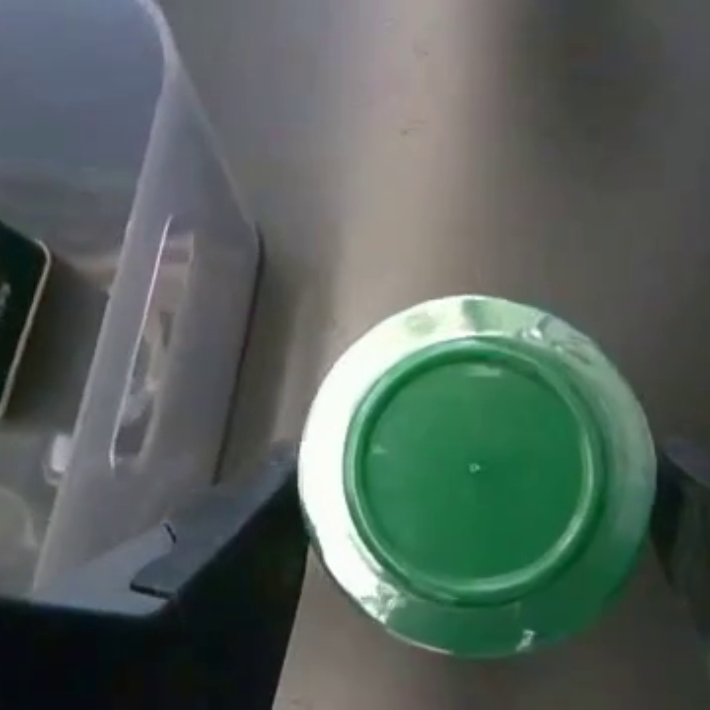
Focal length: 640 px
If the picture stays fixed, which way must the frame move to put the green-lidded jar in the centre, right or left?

Right

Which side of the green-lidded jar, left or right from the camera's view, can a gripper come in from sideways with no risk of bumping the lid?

Right

